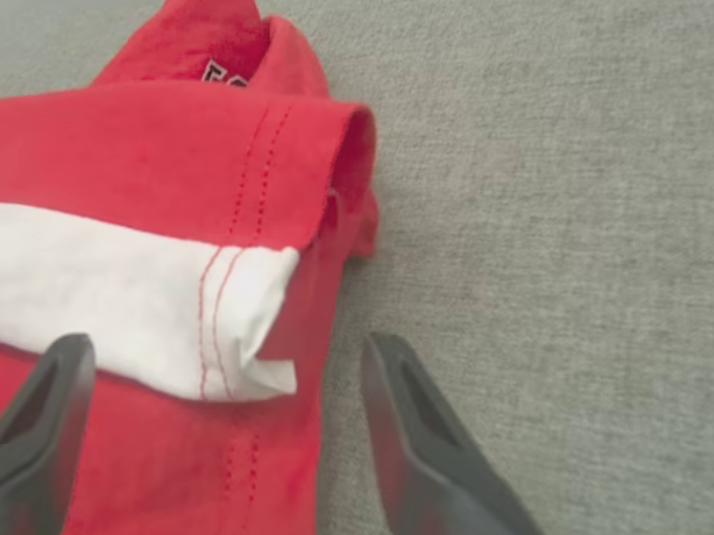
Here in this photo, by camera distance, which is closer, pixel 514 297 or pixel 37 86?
pixel 514 297

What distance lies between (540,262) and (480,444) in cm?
4.3

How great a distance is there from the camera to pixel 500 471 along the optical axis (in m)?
0.127

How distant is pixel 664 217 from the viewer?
0.150m

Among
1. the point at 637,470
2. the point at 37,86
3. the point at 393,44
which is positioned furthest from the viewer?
the point at 37,86

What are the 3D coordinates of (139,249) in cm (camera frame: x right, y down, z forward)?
(-4.2, -0.4, 12.6)

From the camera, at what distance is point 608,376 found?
132 millimetres

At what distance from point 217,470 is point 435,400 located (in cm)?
4.9

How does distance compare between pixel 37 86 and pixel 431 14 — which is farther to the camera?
pixel 37 86

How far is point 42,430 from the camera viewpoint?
0.078 meters

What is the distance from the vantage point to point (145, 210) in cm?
13.0

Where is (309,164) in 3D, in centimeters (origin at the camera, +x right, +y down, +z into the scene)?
(-0.9, -1.9, 12.4)

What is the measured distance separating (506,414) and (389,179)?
74mm

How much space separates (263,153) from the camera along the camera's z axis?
12.7cm

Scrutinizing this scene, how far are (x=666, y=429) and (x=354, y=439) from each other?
2.12 inches

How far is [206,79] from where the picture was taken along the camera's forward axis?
17.4 cm

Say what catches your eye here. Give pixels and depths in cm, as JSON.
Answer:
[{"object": "garment", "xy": [108, 264], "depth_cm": 12.7}]

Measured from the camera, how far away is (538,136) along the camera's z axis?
177mm
